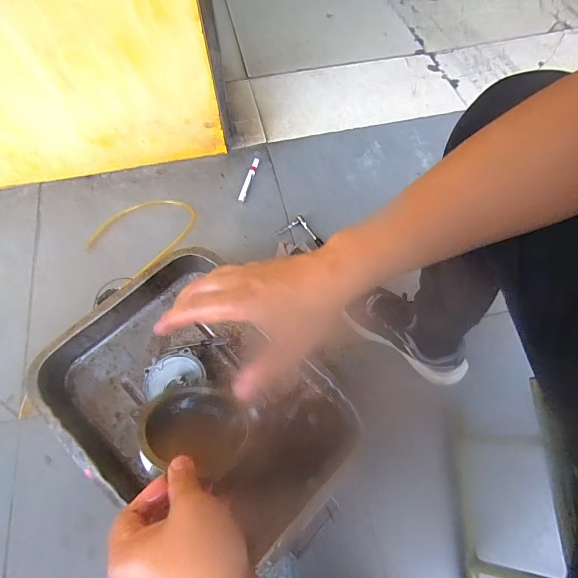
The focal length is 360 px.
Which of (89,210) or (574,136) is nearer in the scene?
(574,136)

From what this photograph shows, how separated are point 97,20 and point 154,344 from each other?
61.4 cm

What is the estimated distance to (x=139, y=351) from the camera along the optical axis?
0.679m

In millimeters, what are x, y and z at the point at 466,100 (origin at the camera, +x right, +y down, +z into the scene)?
(510, -539, 1032)

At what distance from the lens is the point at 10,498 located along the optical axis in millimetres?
624

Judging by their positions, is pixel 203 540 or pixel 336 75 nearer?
pixel 203 540

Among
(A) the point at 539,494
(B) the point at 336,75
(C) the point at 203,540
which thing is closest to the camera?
(C) the point at 203,540

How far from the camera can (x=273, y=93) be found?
1093mm

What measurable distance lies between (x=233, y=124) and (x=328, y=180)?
327 mm

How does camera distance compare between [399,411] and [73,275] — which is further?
[73,275]

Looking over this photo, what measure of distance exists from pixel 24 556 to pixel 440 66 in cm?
151.4

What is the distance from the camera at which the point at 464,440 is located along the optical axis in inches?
25.31

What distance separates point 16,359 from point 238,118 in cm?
80.3

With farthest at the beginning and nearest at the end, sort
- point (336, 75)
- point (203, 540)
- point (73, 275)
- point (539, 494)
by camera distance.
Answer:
point (336, 75) > point (73, 275) > point (539, 494) > point (203, 540)

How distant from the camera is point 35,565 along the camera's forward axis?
57.0cm

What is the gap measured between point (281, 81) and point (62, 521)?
120.6cm

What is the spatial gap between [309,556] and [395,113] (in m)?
1.066

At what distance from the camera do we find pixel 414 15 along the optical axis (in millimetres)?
1244

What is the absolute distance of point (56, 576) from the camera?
56.5 cm

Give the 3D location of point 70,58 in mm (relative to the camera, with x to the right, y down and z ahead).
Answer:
(-434, -456, 713)

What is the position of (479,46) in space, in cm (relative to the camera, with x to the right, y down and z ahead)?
(60.9, -77.7, 115.2)

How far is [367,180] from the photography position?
914 mm

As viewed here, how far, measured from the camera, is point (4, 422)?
0.678 m
